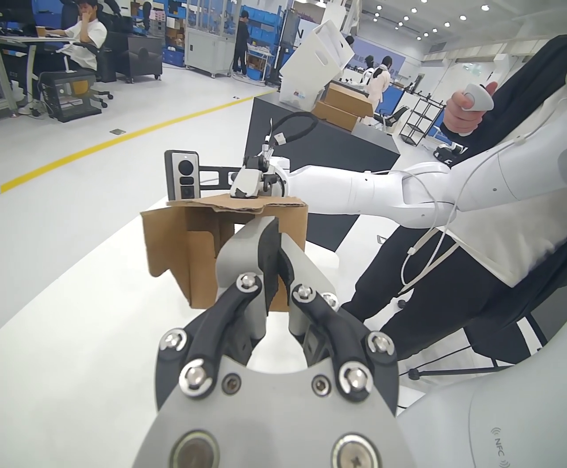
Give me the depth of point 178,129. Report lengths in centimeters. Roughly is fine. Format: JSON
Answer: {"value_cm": 250}
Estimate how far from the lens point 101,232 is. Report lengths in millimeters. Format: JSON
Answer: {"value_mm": 1275}
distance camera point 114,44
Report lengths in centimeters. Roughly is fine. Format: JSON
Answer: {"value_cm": 288}
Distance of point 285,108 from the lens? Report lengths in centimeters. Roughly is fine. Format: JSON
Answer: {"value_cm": 99}
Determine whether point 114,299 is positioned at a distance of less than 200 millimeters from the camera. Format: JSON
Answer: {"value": false}
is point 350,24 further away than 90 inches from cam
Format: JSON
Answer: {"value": true}
